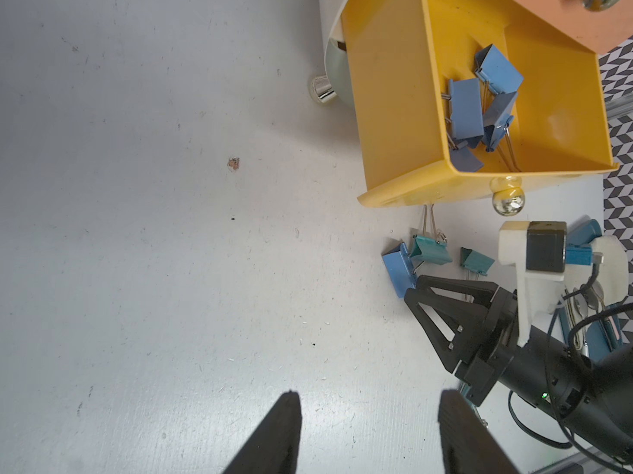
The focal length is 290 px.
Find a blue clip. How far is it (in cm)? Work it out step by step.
Pixel: (497, 71)
Edge pixels: (478, 51), (513, 91)
Apparent size = √((513 − 478)² + (91 − 51)²) = 53 px
Real size ≈ 4.9 cm
Depth = focal length × real size ÷ apparent size = 290 × 4.9 ÷ 53 = 26.8 cm
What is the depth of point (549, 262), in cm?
20.8
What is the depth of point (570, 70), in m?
0.27
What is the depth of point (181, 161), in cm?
22.9
